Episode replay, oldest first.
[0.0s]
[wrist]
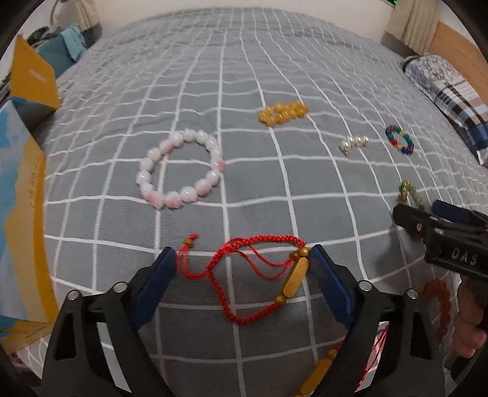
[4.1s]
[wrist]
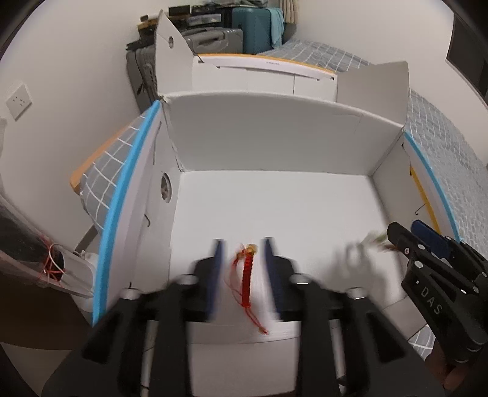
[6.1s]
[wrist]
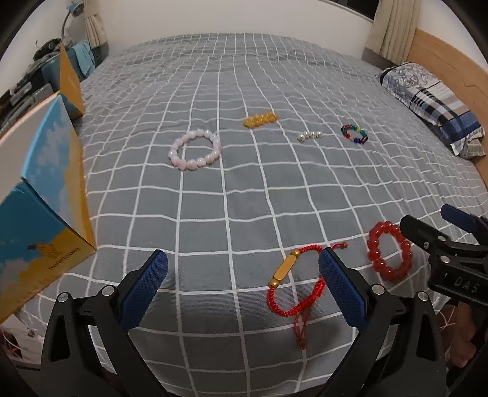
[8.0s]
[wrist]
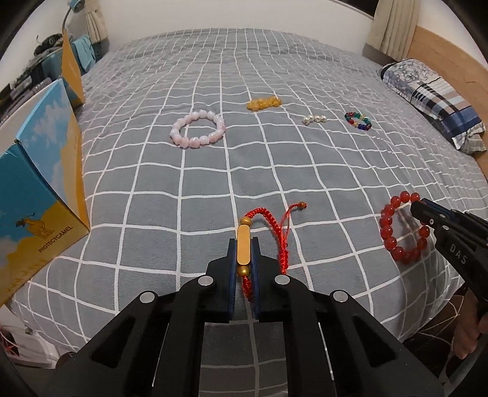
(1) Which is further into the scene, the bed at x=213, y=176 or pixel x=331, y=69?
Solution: Between the bed at x=213, y=176 and pixel x=331, y=69, the more distant from the lens is pixel x=331, y=69.
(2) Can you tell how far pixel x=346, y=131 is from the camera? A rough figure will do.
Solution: The range from the camera to pixel x=346, y=131 is 26 cm.
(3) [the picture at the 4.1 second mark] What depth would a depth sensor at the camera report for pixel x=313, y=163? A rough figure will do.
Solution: From the lens, pixel x=313, y=163 is about 26 cm away.
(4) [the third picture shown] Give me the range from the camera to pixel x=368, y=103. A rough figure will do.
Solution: Pixel x=368, y=103 sits 46 cm from the camera.
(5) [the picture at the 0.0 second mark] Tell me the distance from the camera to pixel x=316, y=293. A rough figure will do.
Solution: The distance between the camera and pixel x=316, y=293 comes out to 11 cm.
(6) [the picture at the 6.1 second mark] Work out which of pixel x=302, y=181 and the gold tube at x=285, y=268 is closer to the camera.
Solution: Between the gold tube at x=285, y=268 and pixel x=302, y=181, the nearer to the camera turns out to be the gold tube at x=285, y=268.
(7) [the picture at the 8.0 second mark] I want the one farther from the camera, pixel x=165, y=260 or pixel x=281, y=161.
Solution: Ranking pixel x=165, y=260 and pixel x=281, y=161 by depth, the farther comes out as pixel x=281, y=161.
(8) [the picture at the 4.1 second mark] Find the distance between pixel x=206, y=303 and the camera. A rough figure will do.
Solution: Pixel x=206, y=303 sits 7 cm from the camera.
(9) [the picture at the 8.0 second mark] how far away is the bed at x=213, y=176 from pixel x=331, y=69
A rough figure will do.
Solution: The estimated distance from the bed at x=213, y=176 to pixel x=331, y=69 is 77 cm.
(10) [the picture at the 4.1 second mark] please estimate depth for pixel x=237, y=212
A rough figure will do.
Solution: The distance from the camera to pixel x=237, y=212 is 24 cm.
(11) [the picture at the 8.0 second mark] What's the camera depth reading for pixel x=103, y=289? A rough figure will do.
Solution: As far as I can tell, pixel x=103, y=289 is 11 cm from the camera.
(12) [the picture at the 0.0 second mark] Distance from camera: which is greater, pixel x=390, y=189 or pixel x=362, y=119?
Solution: Of pixel x=390, y=189 and pixel x=362, y=119, the one sitting further away is pixel x=362, y=119.
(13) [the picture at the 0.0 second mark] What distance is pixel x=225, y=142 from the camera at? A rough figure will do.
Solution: Pixel x=225, y=142 appears at a camera distance of 16 cm.
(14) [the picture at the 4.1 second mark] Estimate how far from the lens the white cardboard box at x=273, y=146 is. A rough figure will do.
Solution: The image puts the white cardboard box at x=273, y=146 at a depth of 23 cm.
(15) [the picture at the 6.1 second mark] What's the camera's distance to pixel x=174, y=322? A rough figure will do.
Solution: The z-distance from the camera to pixel x=174, y=322 is 12 cm.
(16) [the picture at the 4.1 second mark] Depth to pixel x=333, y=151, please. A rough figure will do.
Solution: Relative to the camera, pixel x=333, y=151 sits at a depth of 24 cm.
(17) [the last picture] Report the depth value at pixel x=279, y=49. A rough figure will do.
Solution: The camera sees pixel x=279, y=49 at a depth of 65 cm.
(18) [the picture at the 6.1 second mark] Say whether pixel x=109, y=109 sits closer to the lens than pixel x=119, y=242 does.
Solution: no
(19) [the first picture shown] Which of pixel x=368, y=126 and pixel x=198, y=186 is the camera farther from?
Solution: Between pixel x=368, y=126 and pixel x=198, y=186, the greater distance from the camera belongs to pixel x=368, y=126.
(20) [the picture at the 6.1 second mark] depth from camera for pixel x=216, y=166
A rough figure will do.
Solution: The distance from the camera to pixel x=216, y=166 is 23 cm.
